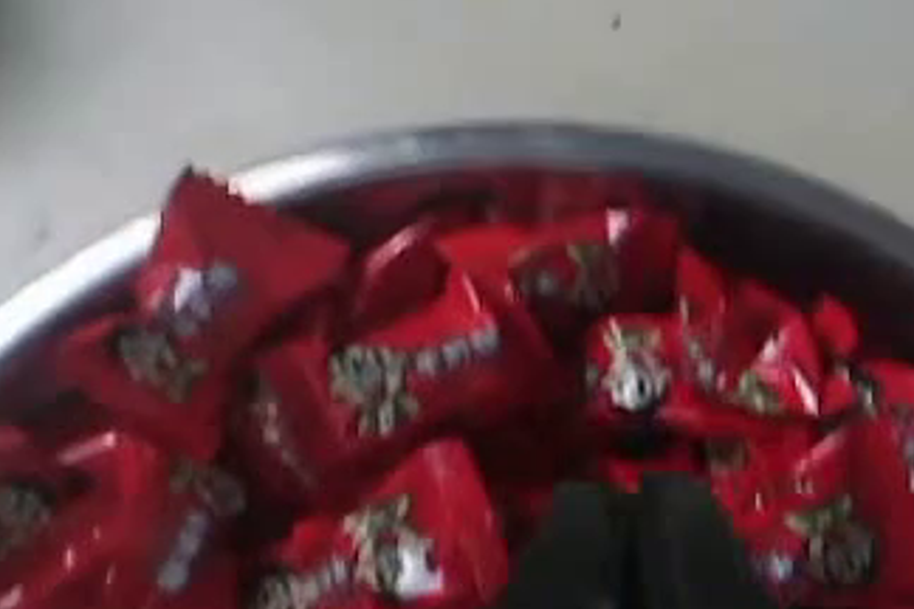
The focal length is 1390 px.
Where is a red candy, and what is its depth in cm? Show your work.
Pixel: (232, 266)
Edges: (127, 418), (271, 213)
Size in the image = √((271 - 127)² + (418 - 213)²) = 251 px
Real size ≈ 4.2 cm
Depth = focal length · real size / size in the image = 1390 · 4.2 / 251 = 23.3 cm
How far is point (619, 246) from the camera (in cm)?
23.5
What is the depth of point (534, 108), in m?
0.28
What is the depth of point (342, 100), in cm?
28.5
